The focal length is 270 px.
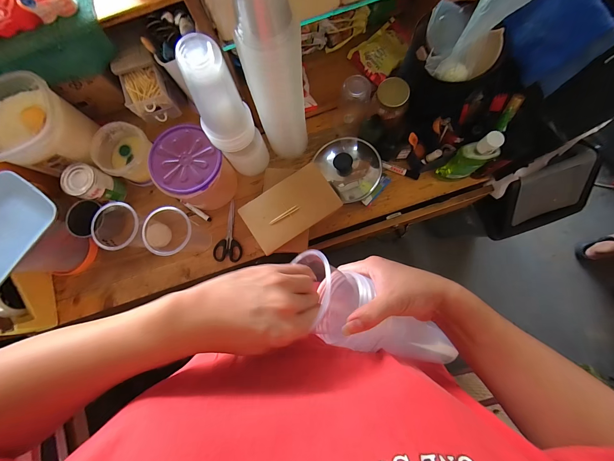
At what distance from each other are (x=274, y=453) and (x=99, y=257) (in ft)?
2.257

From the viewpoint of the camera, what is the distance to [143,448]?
0.174 m

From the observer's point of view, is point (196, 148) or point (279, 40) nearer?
point (279, 40)

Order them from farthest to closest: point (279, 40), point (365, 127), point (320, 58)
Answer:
point (320, 58) → point (365, 127) → point (279, 40)

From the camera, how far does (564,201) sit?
34.23 inches

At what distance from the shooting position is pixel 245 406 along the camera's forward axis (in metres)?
0.212

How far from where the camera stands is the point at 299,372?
0.255 m

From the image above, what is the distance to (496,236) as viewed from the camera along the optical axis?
903 millimetres

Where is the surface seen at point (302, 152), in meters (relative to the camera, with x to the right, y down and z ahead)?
(-0.012, -0.194, 0.675)

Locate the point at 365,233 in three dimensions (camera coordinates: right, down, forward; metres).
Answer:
(0.142, 0.007, 0.661)

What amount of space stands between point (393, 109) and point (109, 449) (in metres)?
0.631

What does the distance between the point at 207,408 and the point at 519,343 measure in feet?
1.004

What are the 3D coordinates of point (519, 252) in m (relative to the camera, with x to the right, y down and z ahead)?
(1.203, 0.122, 1.531)

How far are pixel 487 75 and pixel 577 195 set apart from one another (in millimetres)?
663

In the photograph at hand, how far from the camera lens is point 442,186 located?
643 mm

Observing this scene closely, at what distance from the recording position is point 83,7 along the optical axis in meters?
0.507

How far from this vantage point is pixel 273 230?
1.761 ft

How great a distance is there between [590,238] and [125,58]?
2.088 m

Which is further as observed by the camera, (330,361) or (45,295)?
(45,295)

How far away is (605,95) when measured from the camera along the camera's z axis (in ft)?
1.274

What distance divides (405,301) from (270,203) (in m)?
0.341

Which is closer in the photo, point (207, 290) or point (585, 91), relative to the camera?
point (207, 290)

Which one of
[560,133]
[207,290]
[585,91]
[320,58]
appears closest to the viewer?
[207,290]
